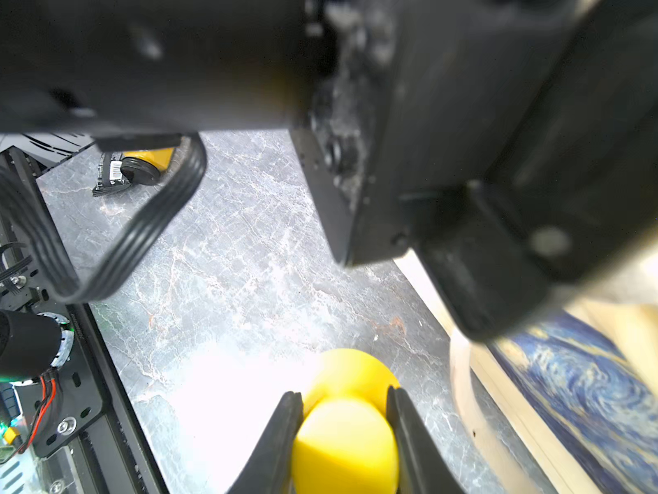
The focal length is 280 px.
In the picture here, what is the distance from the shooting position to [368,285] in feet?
1.073

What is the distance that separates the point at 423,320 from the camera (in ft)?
1.010

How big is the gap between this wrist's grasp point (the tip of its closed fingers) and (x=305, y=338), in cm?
22.5

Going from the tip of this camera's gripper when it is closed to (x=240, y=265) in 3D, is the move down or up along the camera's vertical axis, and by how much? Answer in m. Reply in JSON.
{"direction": "up", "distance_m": 0.028}

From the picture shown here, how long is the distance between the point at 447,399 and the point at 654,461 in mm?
156

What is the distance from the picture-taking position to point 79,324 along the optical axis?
0.340 meters

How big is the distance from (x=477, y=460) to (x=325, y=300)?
8.24 inches

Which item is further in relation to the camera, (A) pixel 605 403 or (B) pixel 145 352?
(B) pixel 145 352

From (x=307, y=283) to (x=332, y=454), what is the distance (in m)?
0.266

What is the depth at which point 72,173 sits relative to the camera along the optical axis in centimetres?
42.3

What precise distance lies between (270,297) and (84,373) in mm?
207

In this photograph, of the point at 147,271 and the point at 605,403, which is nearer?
the point at 605,403

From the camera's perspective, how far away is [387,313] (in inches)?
12.36

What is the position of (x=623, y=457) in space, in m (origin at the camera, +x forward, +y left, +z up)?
(0.151, -0.171, -0.113)

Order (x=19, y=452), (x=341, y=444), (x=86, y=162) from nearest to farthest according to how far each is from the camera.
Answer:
(x=341, y=444), (x=19, y=452), (x=86, y=162)

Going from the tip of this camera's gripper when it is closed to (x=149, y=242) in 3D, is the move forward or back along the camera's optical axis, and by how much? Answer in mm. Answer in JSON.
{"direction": "back", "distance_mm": 20}

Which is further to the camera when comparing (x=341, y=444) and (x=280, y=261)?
(x=280, y=261)

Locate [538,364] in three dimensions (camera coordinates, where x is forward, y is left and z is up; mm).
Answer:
(164, -129, -68)

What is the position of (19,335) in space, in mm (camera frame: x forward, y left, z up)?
(284, 299, -80)

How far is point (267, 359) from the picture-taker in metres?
0.309

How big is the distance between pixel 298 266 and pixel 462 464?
0.830ft

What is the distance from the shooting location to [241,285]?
1.118 ft

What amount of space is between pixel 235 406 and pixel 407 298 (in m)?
0.215

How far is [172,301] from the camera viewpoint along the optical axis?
34.1 cm

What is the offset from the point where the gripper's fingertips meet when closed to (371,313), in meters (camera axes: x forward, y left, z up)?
(0.220, -0.045, -0.021)

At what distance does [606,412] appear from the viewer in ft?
0.472

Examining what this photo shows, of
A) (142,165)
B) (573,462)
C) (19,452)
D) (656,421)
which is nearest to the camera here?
(656,421)
